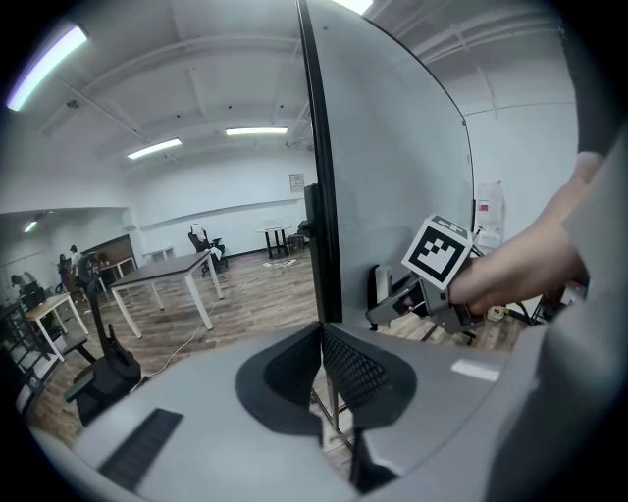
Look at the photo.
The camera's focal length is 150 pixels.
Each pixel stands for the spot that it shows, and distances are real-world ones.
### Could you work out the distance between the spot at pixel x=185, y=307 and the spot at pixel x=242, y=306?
approximately 0.98 m

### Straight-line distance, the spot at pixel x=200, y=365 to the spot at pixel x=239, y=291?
approximately 2.52 m

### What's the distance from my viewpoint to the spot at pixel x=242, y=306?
approximately 1.82 m

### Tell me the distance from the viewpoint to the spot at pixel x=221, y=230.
approximately 3.64 m

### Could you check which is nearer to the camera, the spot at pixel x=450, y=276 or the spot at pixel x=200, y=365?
the spot at pixel x=200, y=365

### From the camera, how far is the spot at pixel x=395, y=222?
approximately 0.28 m

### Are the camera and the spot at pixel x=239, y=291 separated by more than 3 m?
no

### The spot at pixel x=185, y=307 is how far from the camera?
approximately 1.73 m

